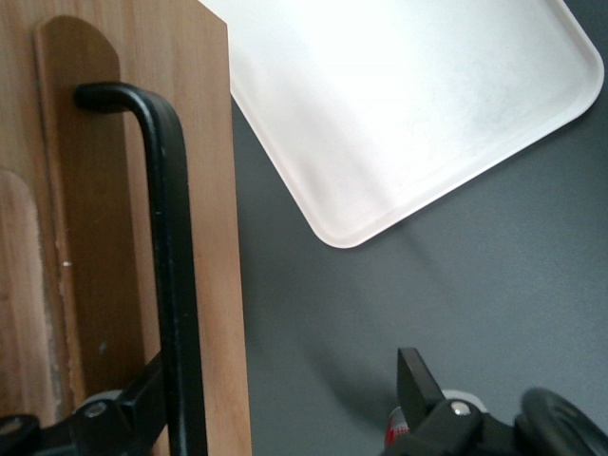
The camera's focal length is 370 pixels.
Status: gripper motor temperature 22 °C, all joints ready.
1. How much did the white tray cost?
The photo can't show what the tray cost, so I can't tell.
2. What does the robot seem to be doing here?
It may be reaching toward the wooden panel to open or close it, though a single photo can't confirm that.
3. Which is further into the scene, point (178, 402) or point (380, 182)?
Point (380, 182) is more distant.
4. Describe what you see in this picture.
A wooden panel with a black bar handle is on the left, a white tray with rounded corners lies on a dark grey surface, and black gripper parts show along the bottom edge, with a bit of a red object beside them.
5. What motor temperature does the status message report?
The status message gives a gripper motor temperature of 22 °C.
